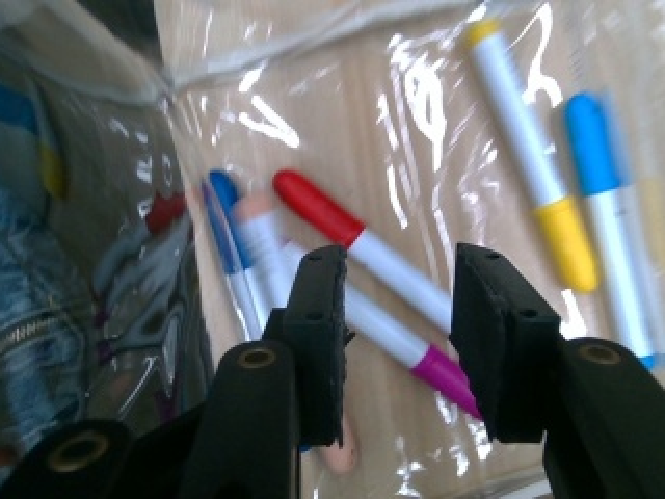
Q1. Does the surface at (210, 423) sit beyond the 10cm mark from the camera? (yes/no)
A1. No.

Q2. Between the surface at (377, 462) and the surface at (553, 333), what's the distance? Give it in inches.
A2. About 6.8in.

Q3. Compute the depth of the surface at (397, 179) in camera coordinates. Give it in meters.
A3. About 0.216m.

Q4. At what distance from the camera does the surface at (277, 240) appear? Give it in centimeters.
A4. About 20.7cm.

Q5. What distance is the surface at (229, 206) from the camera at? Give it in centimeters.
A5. About 20.7cm.

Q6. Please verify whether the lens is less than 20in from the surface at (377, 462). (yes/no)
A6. Yes.

